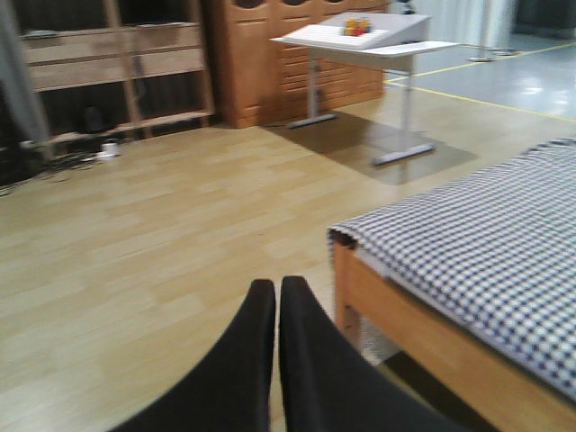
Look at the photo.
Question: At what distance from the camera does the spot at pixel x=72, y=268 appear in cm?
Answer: roughly 183 cm

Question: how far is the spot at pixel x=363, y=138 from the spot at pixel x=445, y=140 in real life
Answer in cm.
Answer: roughly 55 cm

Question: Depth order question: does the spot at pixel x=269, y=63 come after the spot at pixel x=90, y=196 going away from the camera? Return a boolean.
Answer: true

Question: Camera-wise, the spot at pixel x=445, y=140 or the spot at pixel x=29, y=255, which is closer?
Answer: the spot at pixel x=29, y=255

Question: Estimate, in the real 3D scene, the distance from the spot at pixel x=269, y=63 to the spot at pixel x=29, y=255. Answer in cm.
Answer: roughly 223 cm

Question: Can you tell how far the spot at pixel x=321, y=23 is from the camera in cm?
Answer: roughly 333 cm

